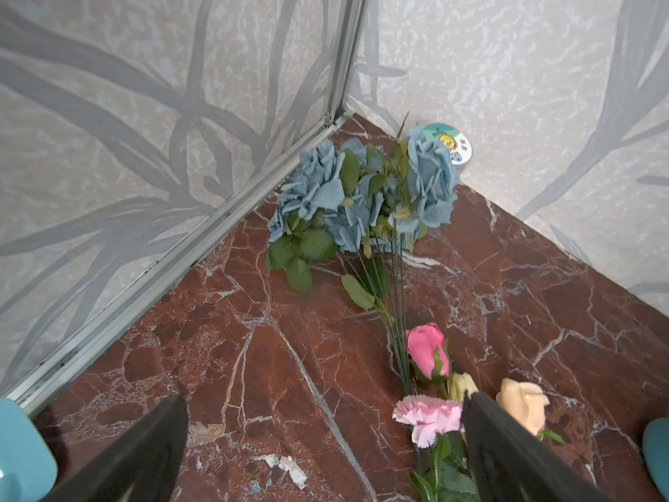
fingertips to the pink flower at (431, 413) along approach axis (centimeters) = 9.6
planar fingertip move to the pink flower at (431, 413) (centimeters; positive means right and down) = 9.3, 14.3
